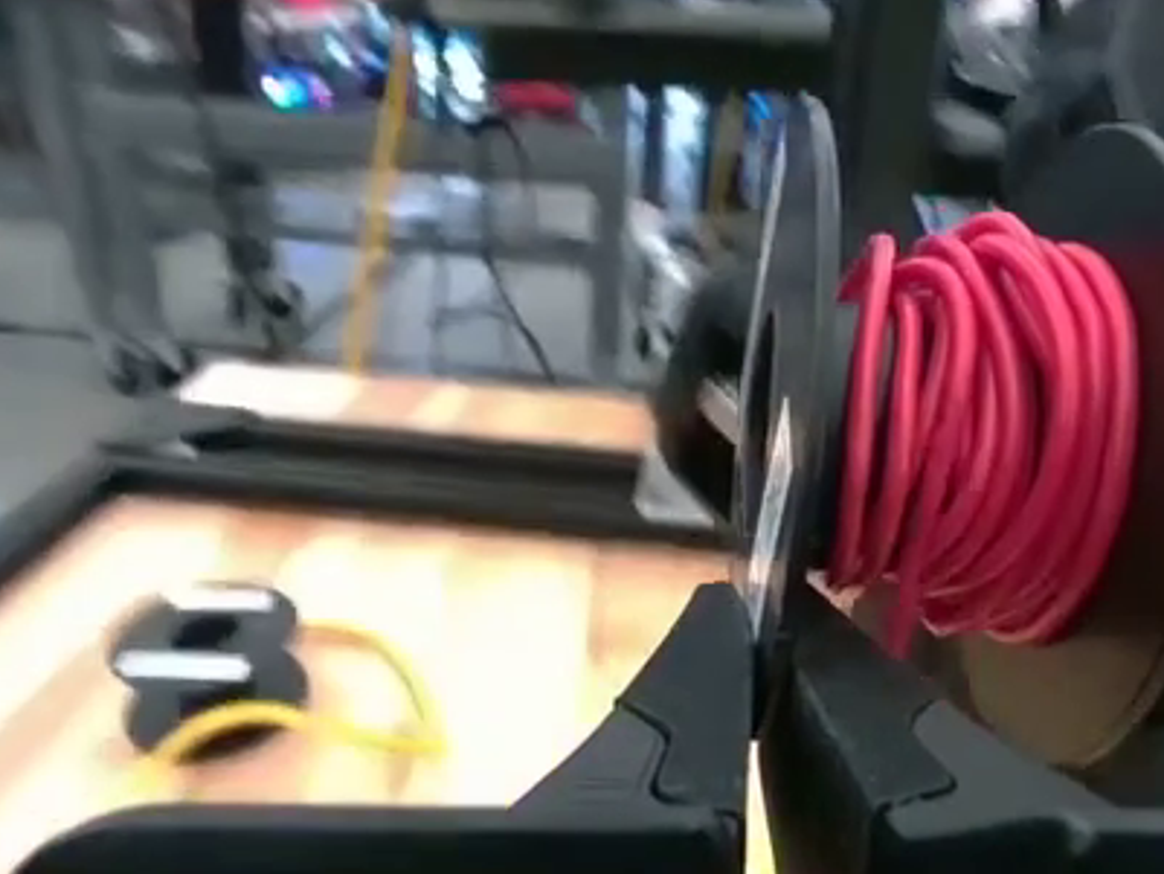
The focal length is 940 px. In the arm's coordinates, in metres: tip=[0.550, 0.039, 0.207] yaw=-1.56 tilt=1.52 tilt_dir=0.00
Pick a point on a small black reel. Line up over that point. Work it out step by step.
Small black reel: pixel (201, 657)
Going straight down, the gripper lands at: (738, 629)
Offset right in the picture: about -0.168 m
Offset up in the picture: about 0.196 m, ignoring height (the point only appears below the landing spot because of the viewpoint)
Picture right, in the arm's axes = (cos(yaw), sin(yaw)) = (cos(-1.56), sin(-1.56)) = (0.011, -1.000)
Picture up, in the arm's axes = (-sin(yaw), cos(yaw)) = (1.000, 0.011)
Move = offset right * picture right + offset up * picture up = -0.168 * (0.011, -1.000) + 0.196 * (1.000, 0.011) = (0.194, 0.170) m
Target = tip + move = (0.550, 0.039) + (0.194, 0.170) = (0.744, 0.209) m
Length of the move = sqrt(0.194^2 + 0.170^2) = 0.258 m
Lined up before the move (within 0.02 m)? 0.258 >= 0.02, so no
